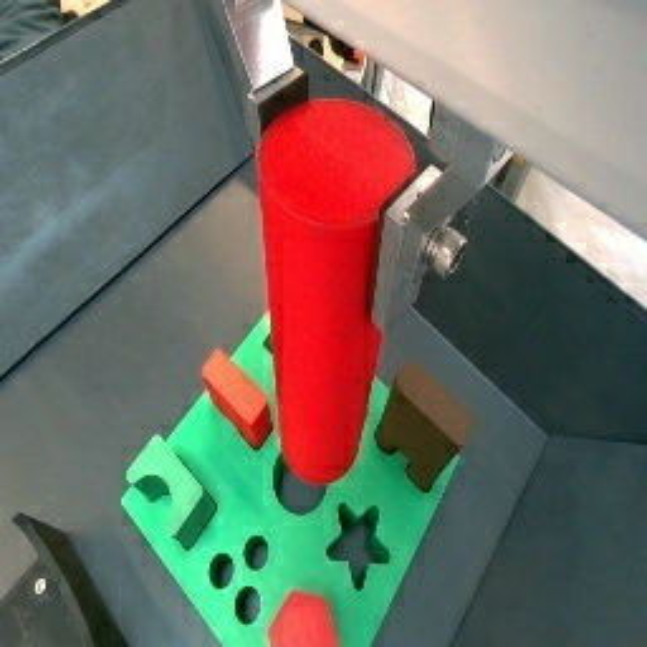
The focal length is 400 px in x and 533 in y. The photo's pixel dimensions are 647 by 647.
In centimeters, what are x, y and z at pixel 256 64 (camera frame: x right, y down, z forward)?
(-1.9, -6.2, 12.5)

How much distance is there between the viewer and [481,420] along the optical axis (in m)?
0.451

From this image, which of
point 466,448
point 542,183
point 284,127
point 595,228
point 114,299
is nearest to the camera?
point 284,127

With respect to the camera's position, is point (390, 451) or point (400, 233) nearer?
point (400, 233)

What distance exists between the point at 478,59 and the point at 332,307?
72 mm

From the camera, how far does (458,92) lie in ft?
0.247

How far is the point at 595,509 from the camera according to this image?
362 millimetres

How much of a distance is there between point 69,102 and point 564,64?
1.852ft

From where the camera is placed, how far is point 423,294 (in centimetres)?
49.4

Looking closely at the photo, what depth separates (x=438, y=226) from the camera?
0.102 metres

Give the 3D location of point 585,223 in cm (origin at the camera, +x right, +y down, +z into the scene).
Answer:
(54.5, -15.2, 79.1)

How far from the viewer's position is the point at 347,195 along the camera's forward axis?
0.373 feet

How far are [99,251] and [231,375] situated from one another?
264mm

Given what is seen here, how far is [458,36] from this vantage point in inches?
2.84

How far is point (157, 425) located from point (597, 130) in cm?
45.2

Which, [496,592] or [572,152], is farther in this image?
[496,592]

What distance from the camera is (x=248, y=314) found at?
0.499 m

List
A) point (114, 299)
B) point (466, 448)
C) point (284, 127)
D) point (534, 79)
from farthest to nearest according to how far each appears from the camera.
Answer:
point (114, 299) → point (466, 448) → point (284, 127) → point (534, 79)

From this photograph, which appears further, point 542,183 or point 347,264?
point 542,183

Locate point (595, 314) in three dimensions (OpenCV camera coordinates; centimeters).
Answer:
(26.0, -0.6, 36.4)

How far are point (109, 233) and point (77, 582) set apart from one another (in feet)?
1.010

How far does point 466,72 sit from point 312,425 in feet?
0.438

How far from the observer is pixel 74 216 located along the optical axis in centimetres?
48.3
